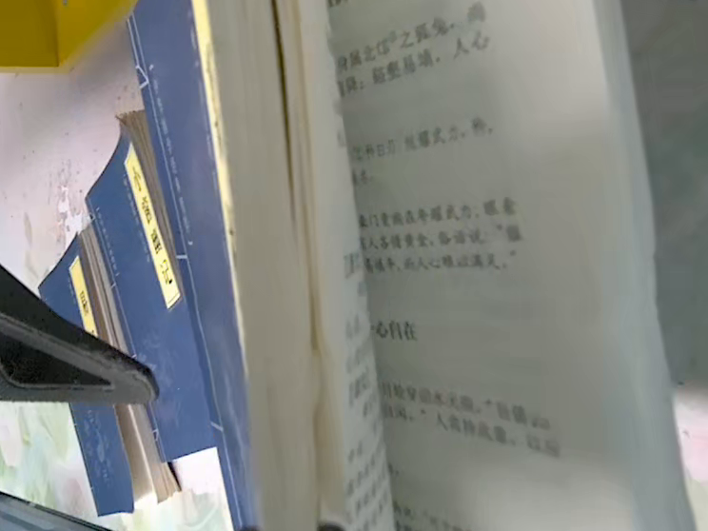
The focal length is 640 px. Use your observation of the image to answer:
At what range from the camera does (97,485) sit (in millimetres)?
510

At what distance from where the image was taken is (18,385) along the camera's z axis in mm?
197

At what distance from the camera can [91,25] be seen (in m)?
0.414

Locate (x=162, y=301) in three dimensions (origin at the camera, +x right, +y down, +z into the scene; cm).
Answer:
(-11.7, 2.0, 38.6)

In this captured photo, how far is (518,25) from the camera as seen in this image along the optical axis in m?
0.113

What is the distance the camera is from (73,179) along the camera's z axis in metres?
0.482

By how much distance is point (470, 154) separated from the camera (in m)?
0.123

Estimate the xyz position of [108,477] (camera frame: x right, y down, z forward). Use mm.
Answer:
(-187, 148, 487)

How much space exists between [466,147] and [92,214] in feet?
1.263

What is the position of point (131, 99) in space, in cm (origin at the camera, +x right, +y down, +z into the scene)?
(-14.9, -10.3, 40.9)

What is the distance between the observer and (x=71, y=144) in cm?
47.7

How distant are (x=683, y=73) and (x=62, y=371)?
0.205 m

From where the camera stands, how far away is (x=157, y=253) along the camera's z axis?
379 mm

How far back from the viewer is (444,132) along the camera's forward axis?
0.413 feet
